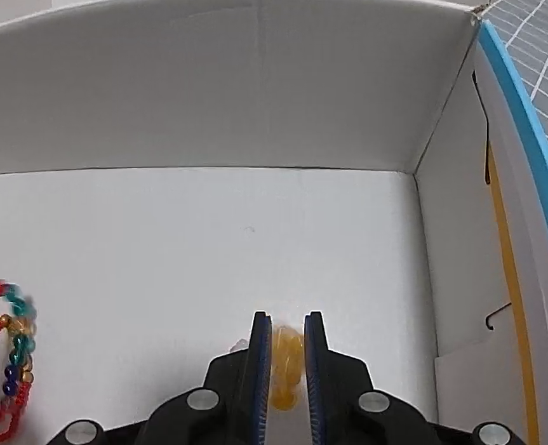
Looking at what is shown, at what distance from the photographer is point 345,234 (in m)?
0.216

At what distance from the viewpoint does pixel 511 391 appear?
0.106 metres

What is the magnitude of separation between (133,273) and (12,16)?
28.1cm

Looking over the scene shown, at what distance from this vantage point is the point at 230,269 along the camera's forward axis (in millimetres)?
208

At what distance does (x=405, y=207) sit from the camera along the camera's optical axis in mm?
222

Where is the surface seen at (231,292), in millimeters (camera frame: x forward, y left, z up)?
(202, 22, -37)

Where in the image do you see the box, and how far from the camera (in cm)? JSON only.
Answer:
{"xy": [185, 83], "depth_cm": 17.8}

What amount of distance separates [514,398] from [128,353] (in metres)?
0.178

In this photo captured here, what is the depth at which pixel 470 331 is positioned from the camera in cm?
14.5

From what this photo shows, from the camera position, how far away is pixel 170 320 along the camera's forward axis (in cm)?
19.5

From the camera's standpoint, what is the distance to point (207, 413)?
0.072 m

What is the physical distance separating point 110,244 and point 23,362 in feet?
0.291

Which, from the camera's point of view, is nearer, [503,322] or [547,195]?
[547,195]

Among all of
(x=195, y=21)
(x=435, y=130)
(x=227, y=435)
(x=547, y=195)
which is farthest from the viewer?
(x=435, y=130)

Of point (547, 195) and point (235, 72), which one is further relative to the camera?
point (235, 72)

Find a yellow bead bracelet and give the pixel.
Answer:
[284, 375]

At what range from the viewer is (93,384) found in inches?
7.03

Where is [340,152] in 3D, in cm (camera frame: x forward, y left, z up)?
(22.1, -3.8, 4.1)

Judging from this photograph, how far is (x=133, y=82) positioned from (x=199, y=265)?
10.2 cm
